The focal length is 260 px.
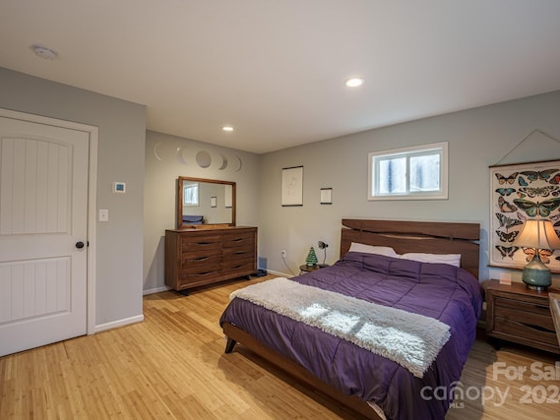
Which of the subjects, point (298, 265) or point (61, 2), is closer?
point (61, 2)

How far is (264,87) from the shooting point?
248 centimetres

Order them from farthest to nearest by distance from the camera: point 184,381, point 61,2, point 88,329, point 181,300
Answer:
point 181,300, point 88,329, point 184,381, point 61,2

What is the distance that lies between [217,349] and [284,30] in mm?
2620

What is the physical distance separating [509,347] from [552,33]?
2.58 m

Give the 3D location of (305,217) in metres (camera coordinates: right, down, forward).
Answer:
(0.44, 0.14, 4.55)

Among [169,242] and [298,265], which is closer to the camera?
[169,242]

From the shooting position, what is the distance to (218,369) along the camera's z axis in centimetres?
210

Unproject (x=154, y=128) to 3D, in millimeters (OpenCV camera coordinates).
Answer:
(-1814, -1174, 3755)

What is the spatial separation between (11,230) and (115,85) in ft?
5.13

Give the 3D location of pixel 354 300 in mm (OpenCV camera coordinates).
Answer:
(592, 718, 2076)

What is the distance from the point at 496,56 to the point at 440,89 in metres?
0.53

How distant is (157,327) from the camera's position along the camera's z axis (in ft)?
9.25

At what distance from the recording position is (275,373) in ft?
6.79

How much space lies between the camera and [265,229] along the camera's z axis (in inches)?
207

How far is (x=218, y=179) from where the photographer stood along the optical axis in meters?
4.69

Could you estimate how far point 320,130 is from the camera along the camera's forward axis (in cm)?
380

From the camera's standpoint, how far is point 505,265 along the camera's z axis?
270 centimetres

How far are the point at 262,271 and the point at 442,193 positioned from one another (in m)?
3.27

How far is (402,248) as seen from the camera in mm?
3266

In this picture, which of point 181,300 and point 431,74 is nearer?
point 431,74

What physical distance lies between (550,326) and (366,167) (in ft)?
8.05

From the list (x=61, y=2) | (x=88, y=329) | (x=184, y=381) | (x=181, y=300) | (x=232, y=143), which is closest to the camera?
(x=61, y=2)
